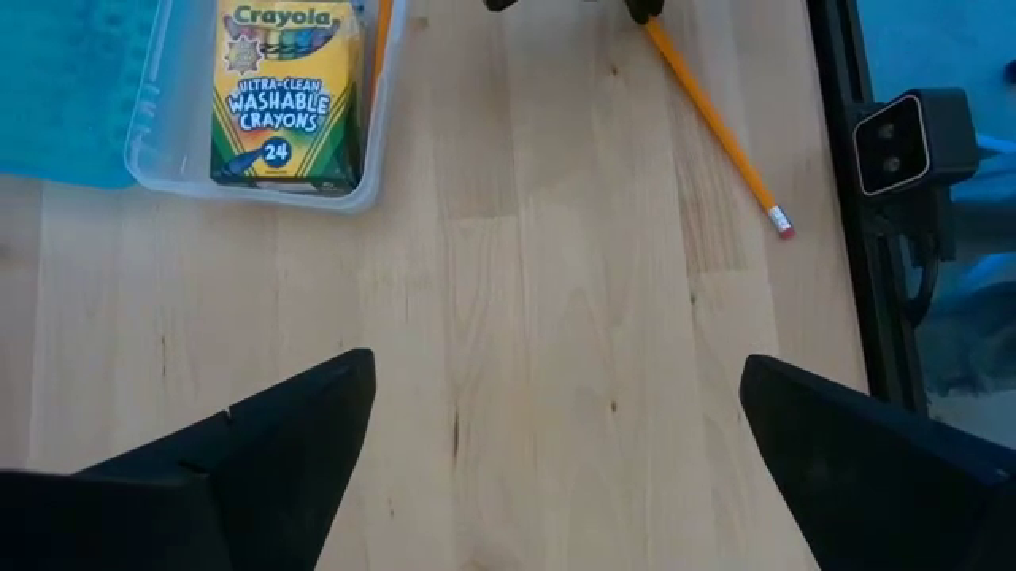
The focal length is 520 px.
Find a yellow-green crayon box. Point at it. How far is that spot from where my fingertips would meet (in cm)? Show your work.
Where the fingertips would meet: at (559, 381), depth ≈ 11.0 cm
Yellow-green crayon box: at (291, 42), depth ≈ 26.8 cm
Forward = object depth - fingertip depth = 26.8 - 11.0 = 15.8 cm
Right of the fingertips ≈ -12.6 cm
Down from the fingertips ≈ -15.0 cm
Straight-line distance = sqrt(forward^2 + right^2 + down^2) = sqrt(15.8^2 + (-12.6)^2 + (-15.0)^2) = 25.2 cm
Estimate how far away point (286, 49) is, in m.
0.268
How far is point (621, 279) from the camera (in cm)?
29.0
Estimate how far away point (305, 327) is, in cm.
28.9
